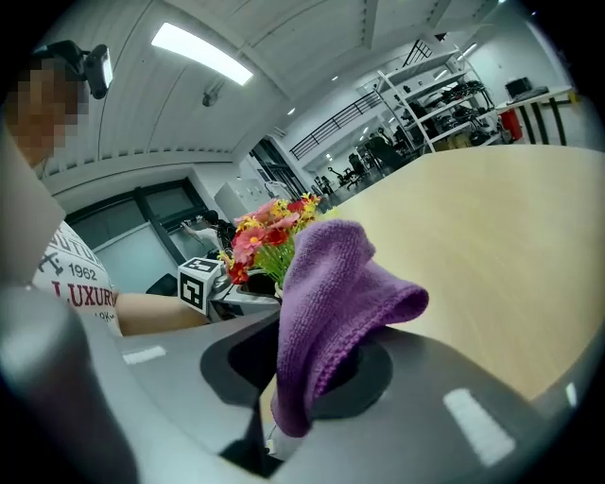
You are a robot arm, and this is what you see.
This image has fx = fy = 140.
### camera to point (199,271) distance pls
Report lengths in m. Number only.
0.20

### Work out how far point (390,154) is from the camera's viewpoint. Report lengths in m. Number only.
1.62

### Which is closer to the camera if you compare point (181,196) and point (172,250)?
point (172,250)

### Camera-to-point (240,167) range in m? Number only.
3.29

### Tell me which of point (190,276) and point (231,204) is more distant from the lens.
point (231,204)

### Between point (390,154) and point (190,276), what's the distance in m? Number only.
2.38

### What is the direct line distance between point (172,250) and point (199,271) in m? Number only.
2.13

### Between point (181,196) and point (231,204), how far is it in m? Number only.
1.14

